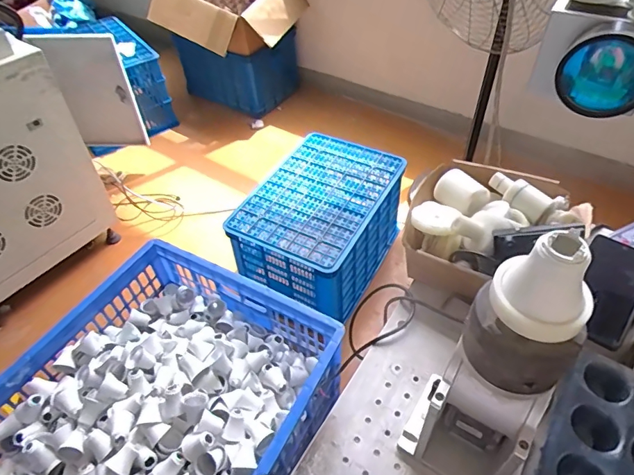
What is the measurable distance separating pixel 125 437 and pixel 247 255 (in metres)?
0.689

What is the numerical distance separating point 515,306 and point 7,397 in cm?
116.0

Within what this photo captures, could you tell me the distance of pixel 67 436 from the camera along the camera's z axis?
3.074 ft

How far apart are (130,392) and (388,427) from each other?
0.698 meters

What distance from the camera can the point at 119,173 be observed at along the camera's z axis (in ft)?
6.591

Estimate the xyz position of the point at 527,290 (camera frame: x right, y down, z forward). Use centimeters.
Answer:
(13.7, 3.5, 28.8)

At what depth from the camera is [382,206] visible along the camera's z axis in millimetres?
1521

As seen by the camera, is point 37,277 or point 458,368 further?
point 37,277

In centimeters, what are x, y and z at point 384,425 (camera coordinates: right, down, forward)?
(7.7, 21.4, 50.9)

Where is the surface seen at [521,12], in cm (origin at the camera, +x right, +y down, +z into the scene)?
(61.8, -68.3, 130.1)

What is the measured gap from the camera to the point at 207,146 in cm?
244.0

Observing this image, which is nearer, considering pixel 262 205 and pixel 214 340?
pixel 214 340

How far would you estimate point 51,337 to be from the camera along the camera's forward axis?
108.0 centimetres

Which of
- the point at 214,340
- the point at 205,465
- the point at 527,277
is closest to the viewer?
the point at 527,277

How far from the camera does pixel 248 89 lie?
242.7cm

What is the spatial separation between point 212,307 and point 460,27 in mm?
1225

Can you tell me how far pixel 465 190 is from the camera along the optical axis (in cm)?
66.8

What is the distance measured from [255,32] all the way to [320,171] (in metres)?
0.986

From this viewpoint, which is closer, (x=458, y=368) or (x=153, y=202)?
(x=458, y=368)

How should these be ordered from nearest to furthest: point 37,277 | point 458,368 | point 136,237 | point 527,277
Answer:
point 527,277
point 458,368
point 37,277
point 136,237

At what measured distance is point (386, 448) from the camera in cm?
49.3

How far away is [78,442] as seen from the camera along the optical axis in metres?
0.928

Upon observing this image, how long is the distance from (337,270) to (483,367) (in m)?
0.971
